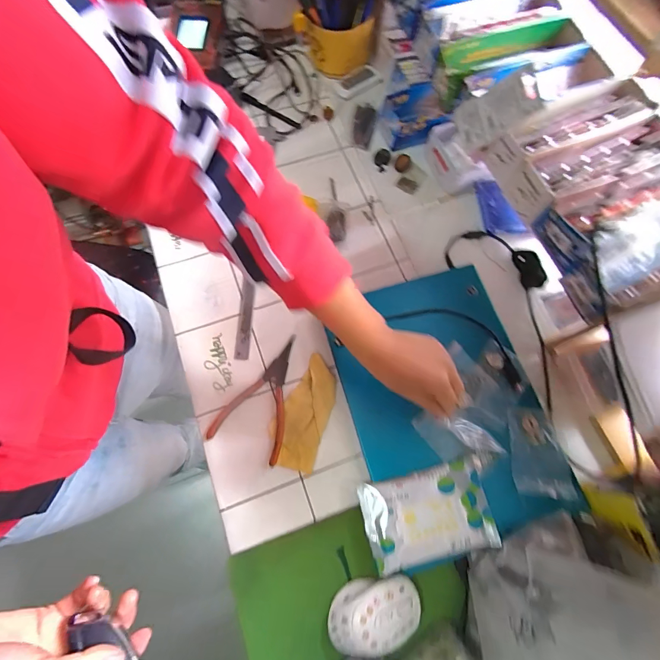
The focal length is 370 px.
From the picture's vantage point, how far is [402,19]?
55.8cm

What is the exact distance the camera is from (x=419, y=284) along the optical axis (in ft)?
1.720

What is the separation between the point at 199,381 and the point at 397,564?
32.9 centimetres

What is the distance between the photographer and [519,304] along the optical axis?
1.766 feet

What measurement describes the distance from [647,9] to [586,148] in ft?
0.529

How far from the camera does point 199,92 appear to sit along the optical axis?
20.3 centimetres

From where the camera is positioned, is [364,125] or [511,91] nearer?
[511,91]

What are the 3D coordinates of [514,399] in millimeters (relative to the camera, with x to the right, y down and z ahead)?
(232, 87, 463)

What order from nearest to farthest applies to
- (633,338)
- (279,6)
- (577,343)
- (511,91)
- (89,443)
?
(633,338)
(89,443)
(511,91)
(577,343)
(279,6)

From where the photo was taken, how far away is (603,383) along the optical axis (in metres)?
0.418

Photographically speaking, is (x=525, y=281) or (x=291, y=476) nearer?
(x=291, y=476)

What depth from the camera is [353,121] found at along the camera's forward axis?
637 millimetres

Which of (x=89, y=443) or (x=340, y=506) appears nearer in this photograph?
(x=89, y=443)

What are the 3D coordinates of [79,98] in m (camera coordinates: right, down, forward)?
(-0.113, -0.105, 0.166)

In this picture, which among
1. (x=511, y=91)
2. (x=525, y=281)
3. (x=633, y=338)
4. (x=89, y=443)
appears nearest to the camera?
(x=633, y=338)

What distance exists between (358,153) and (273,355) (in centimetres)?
37.8

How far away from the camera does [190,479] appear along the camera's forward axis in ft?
3.760

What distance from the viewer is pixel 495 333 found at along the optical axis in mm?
500

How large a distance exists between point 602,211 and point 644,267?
0.080 meters

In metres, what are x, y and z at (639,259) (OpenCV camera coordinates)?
(0.325, -0.074, 0.385)

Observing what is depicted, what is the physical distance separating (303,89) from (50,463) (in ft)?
2.241

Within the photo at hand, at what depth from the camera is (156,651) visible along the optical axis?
0.995m

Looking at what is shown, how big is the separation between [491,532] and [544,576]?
5.9cm
